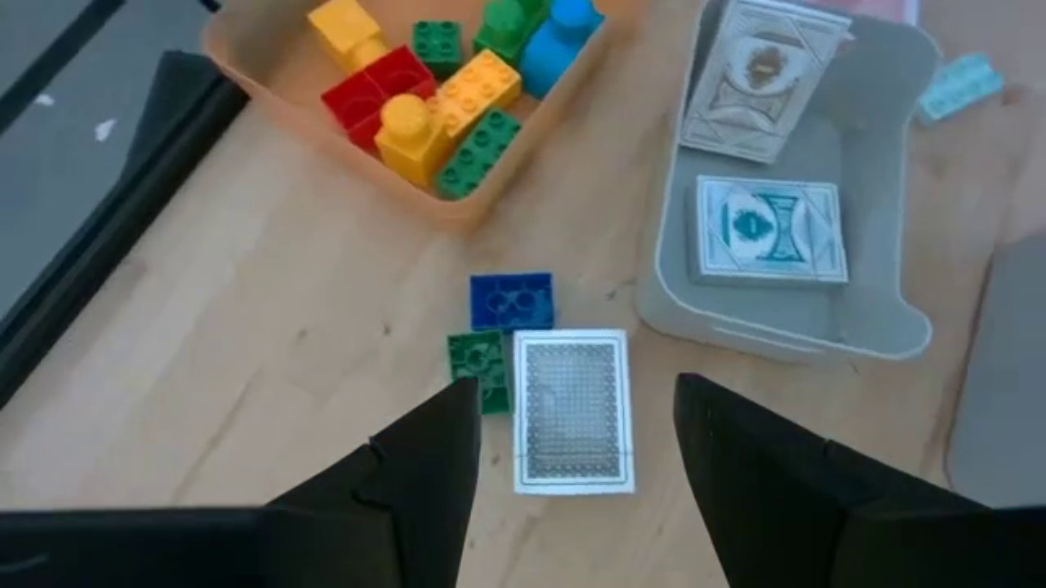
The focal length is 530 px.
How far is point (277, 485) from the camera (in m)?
0.298
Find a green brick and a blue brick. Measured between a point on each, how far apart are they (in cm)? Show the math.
Green brick: at (478, 353), depth ≈ 29.9 cm
Blue brick: at (512, 301), depth ≈ 31.1 cm
Offset across the image ≈ 3.5 cm
Depth offset = 31.1 - 29.9 = 1.2 cm
Total distance = √(offset across the image² + depth offset²) = √(3.5² + 1.2²) = 3.7 cm
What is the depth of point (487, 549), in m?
0.293
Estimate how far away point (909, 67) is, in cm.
30.1
